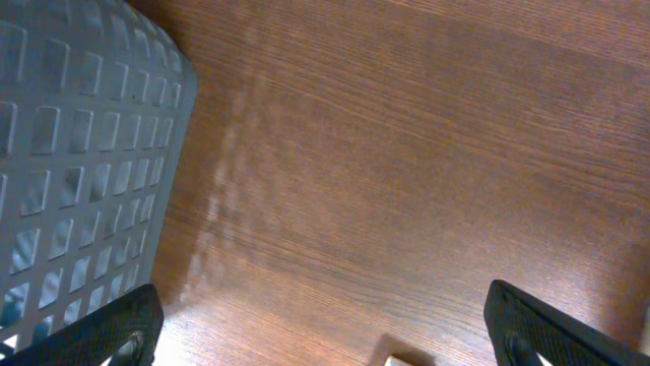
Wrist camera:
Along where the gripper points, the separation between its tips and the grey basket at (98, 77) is 5 inches.
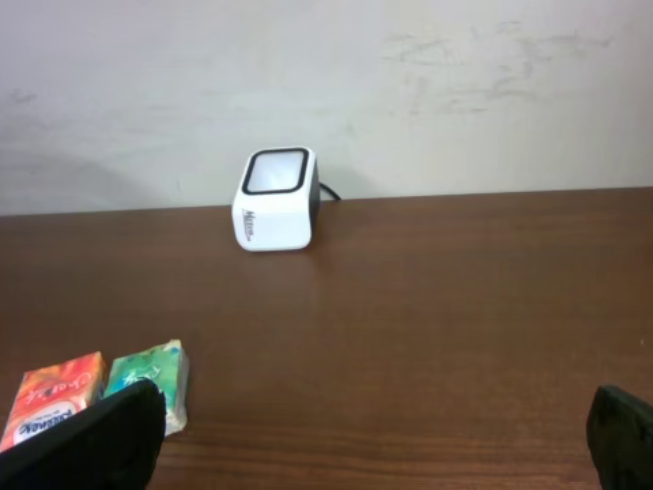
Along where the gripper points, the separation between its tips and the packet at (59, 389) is 7 inches.
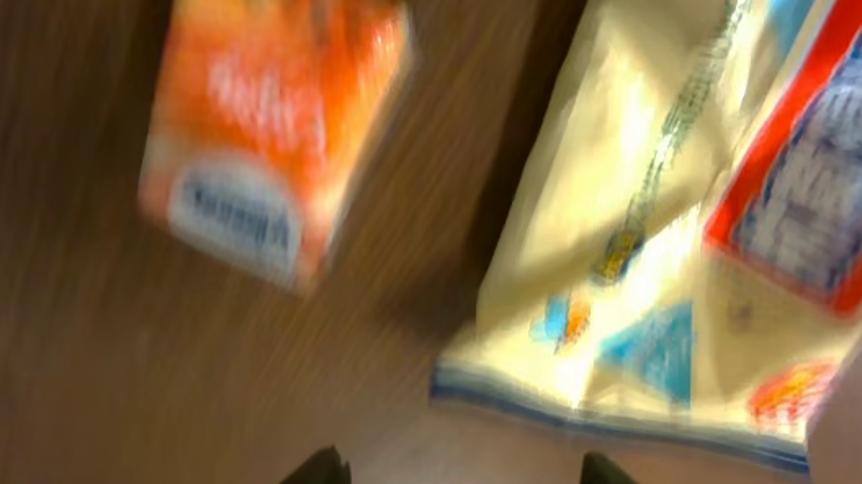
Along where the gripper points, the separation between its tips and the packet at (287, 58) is 3 inches.
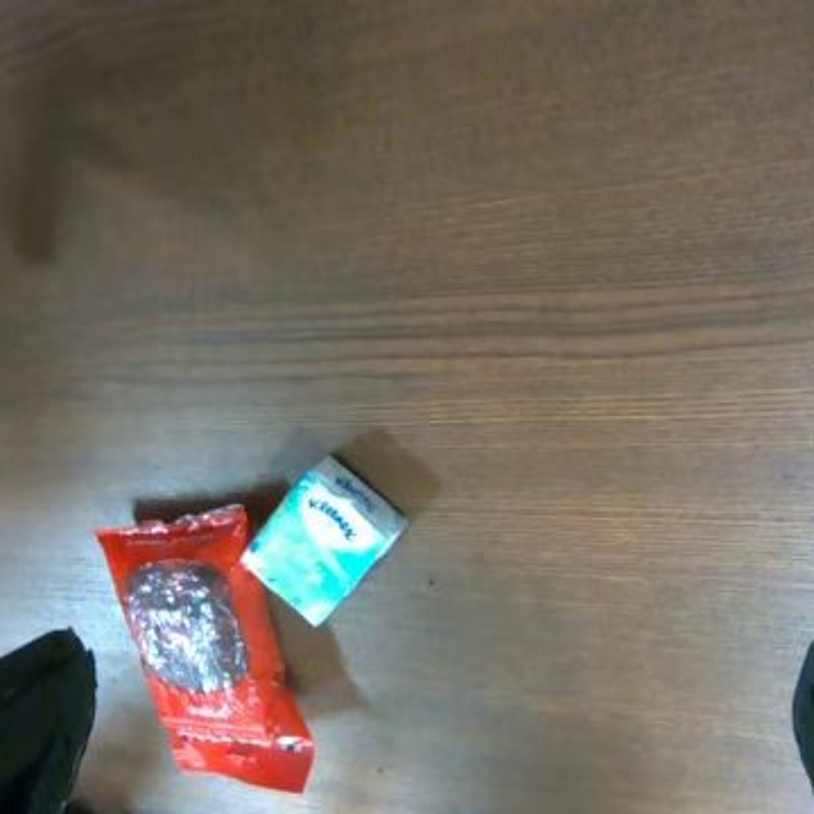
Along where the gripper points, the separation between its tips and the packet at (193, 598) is 9 inches.
